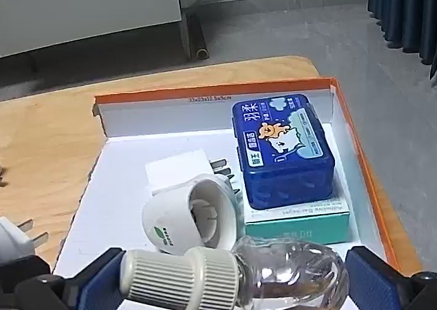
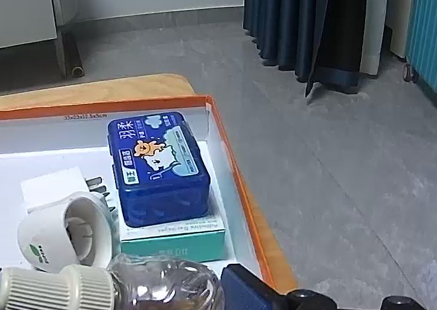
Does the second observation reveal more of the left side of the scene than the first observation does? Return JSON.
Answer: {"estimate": "no"}
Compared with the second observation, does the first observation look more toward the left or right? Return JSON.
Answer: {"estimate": "left"}
